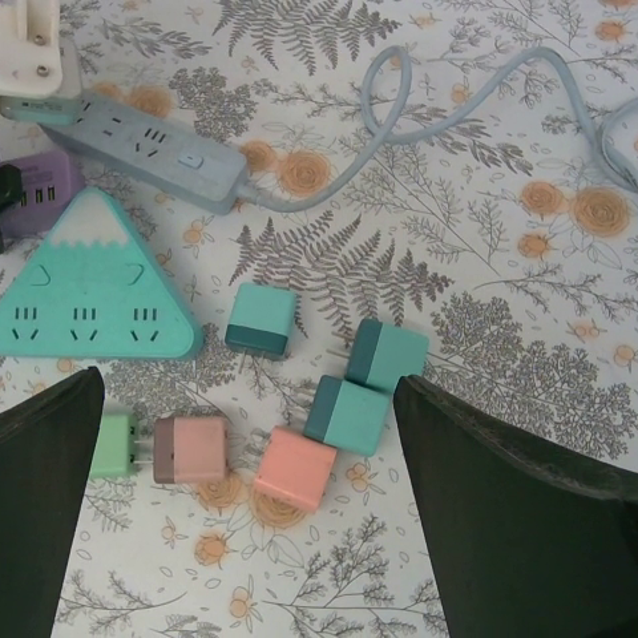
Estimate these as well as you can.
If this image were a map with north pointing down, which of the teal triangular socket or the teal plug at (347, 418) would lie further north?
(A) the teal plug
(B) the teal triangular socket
(A) the teal plug
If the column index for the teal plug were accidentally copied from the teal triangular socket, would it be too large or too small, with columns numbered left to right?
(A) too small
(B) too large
(A) too small
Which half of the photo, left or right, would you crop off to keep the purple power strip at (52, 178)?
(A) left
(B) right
(B) right
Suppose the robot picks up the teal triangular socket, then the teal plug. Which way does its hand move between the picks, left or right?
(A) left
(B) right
(B) right
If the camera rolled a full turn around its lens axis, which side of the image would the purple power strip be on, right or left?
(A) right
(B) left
(B) left
